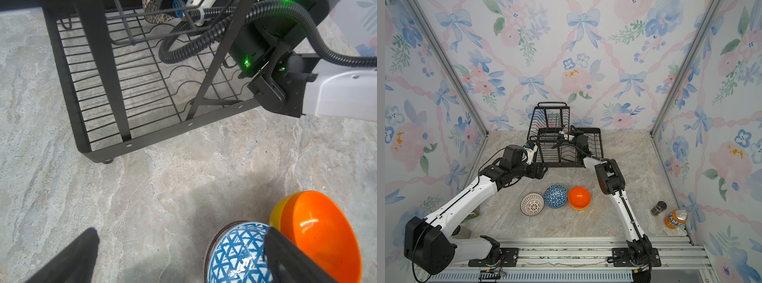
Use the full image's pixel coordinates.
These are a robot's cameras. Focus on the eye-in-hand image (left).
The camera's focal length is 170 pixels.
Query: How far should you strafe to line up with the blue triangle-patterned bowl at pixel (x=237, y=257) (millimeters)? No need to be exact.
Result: 63 right
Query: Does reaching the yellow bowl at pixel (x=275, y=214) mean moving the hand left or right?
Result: right
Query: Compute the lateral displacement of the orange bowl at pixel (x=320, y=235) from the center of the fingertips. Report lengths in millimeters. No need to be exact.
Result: 213 right
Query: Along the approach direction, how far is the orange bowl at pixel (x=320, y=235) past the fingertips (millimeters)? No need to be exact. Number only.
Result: 107
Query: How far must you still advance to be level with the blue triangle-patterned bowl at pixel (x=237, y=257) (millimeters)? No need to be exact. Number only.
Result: 53
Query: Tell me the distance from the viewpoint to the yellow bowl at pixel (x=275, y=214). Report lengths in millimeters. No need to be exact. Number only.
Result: 261
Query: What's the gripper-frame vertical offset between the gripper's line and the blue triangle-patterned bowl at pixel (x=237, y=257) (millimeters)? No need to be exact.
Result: 110 down
